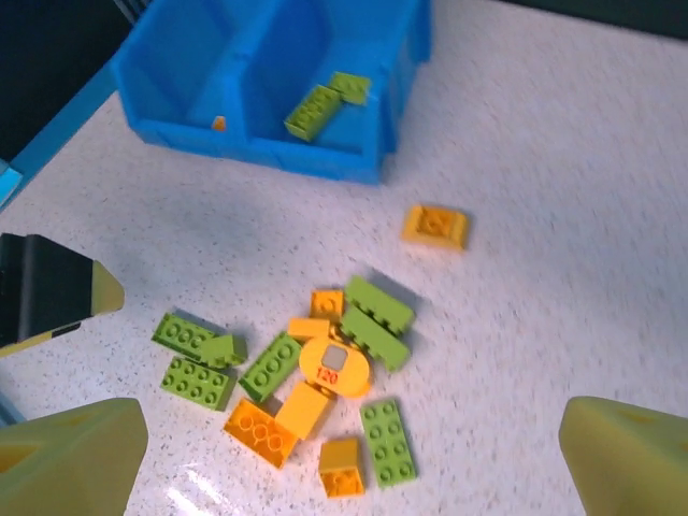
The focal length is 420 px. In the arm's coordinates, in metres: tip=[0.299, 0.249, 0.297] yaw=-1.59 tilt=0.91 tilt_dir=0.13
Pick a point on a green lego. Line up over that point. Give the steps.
Green lego: at (392, 461)
Where the gripper would land: (415, 448)
Gap right in the image ≈ -0.018 m
Gap up in the image ≈ -0.010 m
Image right, in the arm's axes = (cos(yaw), sin(yaw)) = (cos(-1.59), sin(-1.59)) = (-0.019, -1.000)
Image up, in the arm's axes = (-sin(yaw), cos(yaw)) = (1.000, -0.019)
Move = gap right × image right + gap up × image up = -0.018 × (-0.019, -1.000) + (-0.010) × (1.000, -0.019) = (-0.010, 0.018) m
New position = tip + move = (0.299, 0.249) + (-0.010, 0.018) = (0.289, 0.267) m
Distance to move = √((-0.010)² + 0.018²) = 0.021 m
Lined up before moving (within 0.02 m)? 0.021 ≥ 0.02, so no
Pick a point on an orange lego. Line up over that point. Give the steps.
Orange lego: at (254, 427)
Where the gripper would land: (415, 448)
Gap right in the image ≈ -0.134 m
Gap up in the image ≈ 0.017 m
Image right, in the arm's axes = (cos(yaw), sin(yaw)) = (cos(-1.59), sin(-1.59)) = (-0.019, -1.000)
Image up, in the arm's axes = (-sin(yaw), cos(yaw)) = (1.000, -0.019)
Move = gap right × image right + gap up × image up = -0.134 × (-0.019, -1.000) + 0.017 × (1.000, -0.019) = (0.020, 0.134) m
New position = tip + move = (0.299, 0.249) + (0.020, 0.134) = (0.319, 0.383) m
Distance to move = √(0.020² + 0.134²) = 0.135 m
Lined up before moving (within 0.02 m)? 0.135 ≥ 0.02, so no
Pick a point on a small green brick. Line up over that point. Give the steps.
Small green brick: at (189, 381)
Where the gripper would land: (415, 448)
Gap right in the image ≈ -0.201 m
Gap up in the image ≈ 0.058 m
Image right, in the arm's axes = (cos(yaw), sin(yaw)) = (cos(-1.59), sin(-1.59)) = (-0.019, -1.000)
Image up, in the arm's axes = (-sin(yaw), cos(yaw)) = (1.000, -0.019)
Move = gap right × image right + gap up × image up = -0.201 × (-0.019, -1.000) + 0.058 × (1.000, -0.019) = (0.062, 0.200) m
New position = tip + move = (0.299, 0.249) + (0.062, 0.200) = (0.361, 0.449) m
Distance to move = √(0.062² + 0.200²) = 0.209 m
Lined up before moving (within 0.02 m)? 0.209 ≥ 0.02, so no
